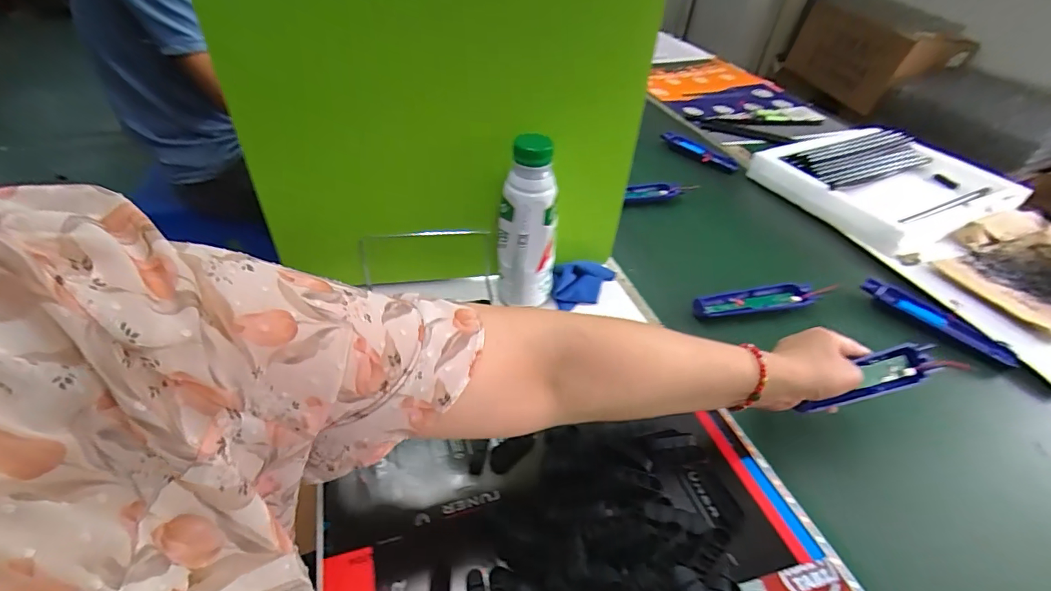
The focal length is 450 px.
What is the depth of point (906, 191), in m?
0.800
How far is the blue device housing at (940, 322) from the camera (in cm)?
57.8
